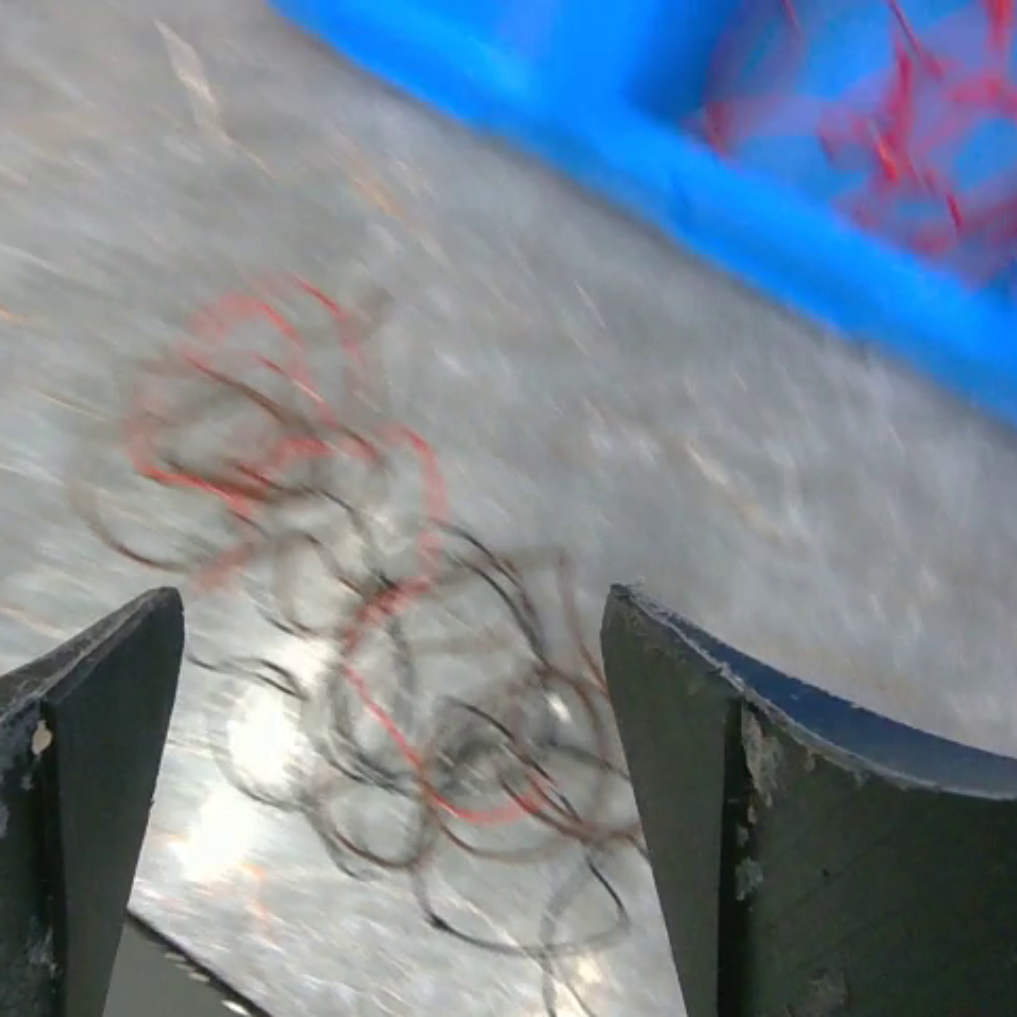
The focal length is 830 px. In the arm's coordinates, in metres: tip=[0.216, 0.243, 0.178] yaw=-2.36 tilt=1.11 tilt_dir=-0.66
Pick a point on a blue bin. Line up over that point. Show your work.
Blue bin: at (590, 83)
Going straight down, the gripper lands at: (501, 649)
Gap right in the image: about 0.043 m
Gap up in the image: about 0.167 m
Image right, in the arm's axes = (cos(yaw), sin(yaw)) = (cos(-2.36), sin(-2.36)) = (-0.710, -0.704)
Image up, in the arm's axes = (-sin(yaw), cos(yaw)) = (0.704, -0.710)
Move = gap right * image right + gap up * image up = 0.043 * (-0.710, -0.704) + 0.167 * (0.704, -0.710) = (0.087, -0.149) m
New position = tip + move = (0.216, 0.243) + (0.087, -0.149) = (0.303, 0.094) m
Length of the move = sqrt(0.087^2 + (-0.149)^2) = 0.173 m
Lined up already (within 0.02 m)? 0.173 >= 0.02, so no
